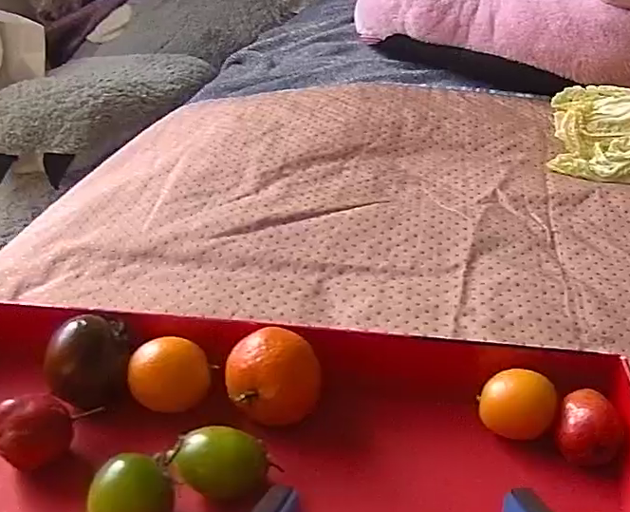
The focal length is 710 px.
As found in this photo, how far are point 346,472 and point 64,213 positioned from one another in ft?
0.919

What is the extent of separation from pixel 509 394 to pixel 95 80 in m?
0.774

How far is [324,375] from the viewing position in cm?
31.1

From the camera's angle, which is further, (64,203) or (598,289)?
(64,203)

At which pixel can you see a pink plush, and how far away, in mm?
(533, 5), 573 mm

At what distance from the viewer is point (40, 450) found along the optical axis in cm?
26.1

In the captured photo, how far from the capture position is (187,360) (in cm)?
29.5

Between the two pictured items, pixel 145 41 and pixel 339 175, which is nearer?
pixel 339 175

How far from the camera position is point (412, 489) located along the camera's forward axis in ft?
0.868

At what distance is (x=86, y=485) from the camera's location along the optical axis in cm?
26.6

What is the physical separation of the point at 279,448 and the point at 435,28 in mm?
462

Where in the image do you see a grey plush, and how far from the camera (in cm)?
(87, 109), 83.8 cm

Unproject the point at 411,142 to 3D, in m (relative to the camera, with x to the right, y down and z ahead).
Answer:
(0.071, -0.086, 0.524)

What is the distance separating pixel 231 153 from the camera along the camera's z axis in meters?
0.502

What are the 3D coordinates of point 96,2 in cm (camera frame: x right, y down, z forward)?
(-43.4, -49.9, 127.7)

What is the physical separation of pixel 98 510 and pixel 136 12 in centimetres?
118.2

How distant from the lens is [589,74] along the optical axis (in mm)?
550

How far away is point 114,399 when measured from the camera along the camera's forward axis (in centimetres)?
29.6

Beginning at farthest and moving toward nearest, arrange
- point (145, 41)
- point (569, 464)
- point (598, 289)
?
point (145, 41)
point (598, 289)
point (569, 464)
